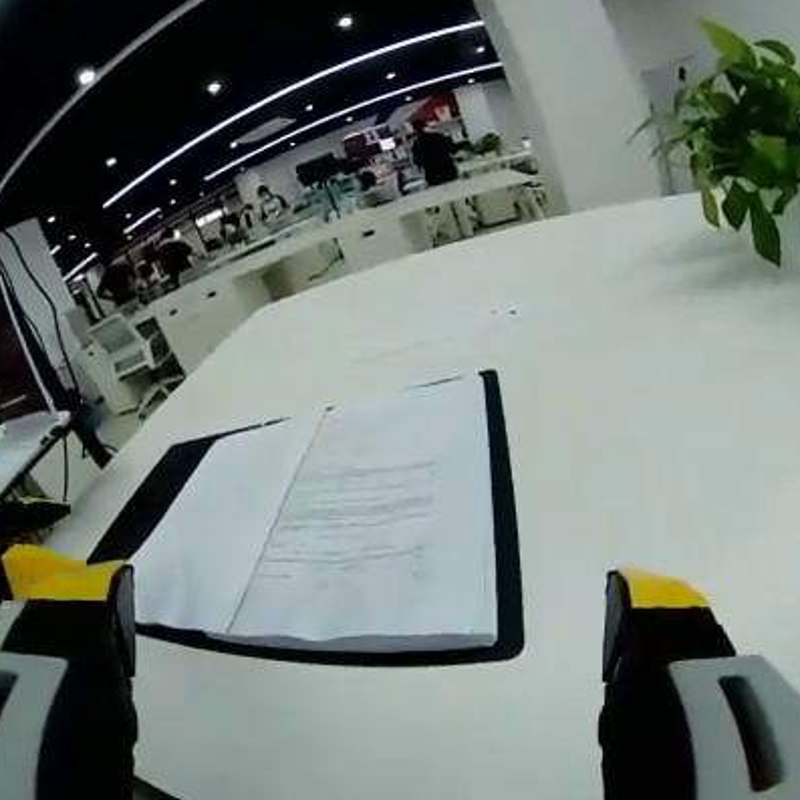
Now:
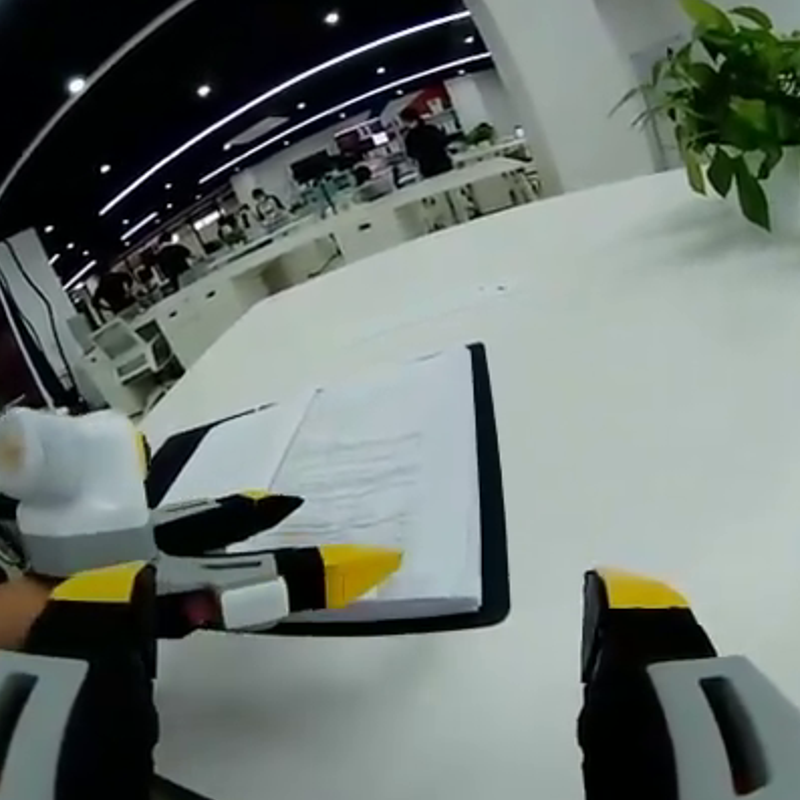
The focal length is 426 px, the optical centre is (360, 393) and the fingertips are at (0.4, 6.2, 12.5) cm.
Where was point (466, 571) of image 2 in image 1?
[483, 607]
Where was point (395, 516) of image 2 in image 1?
[411, 549]
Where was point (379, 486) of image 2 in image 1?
[393, 516]
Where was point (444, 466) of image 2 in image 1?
[459, 498]
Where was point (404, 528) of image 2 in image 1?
[420, 562]
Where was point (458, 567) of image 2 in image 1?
[475, 603]
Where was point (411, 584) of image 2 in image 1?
[428, 618]
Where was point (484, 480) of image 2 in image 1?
[498, 511]
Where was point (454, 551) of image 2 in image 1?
[471, 586]
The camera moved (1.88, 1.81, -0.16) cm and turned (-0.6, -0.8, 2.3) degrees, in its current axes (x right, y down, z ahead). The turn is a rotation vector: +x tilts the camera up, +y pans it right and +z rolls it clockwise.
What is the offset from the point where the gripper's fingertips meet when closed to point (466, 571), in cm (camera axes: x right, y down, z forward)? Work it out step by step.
Match in image 1: (483, 607)
Lens distortion: too large to triangulate
Depth by eye: about 21.8 cm
Right of the camera: about 5.9 cm
Down from the camera: about 9.9 cm
Offset = (right, down, depth) - fingertips = (5.9, 9.9, 21.8) - (0.4, 6.2, 12.5) = (5.5, 3.7, 9.3) cm
Would the fingertips close on that exact spot? no
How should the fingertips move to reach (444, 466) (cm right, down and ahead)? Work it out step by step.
Match in image 1: (459, 498)
Lens distortion: too large to triangulate
Depth by eye: about 30.0 cm
Right of the camera: about 6.0 cm
Down from the camera: about 5.3 cm
Offset = (right, down, depth) - fingertips = (6.0, 5.3, 30.0) - (0.4, 6.2, 12.5) = (5.6, -0.9, 17.5) cm
Would the fingertips close on that exact spot? no
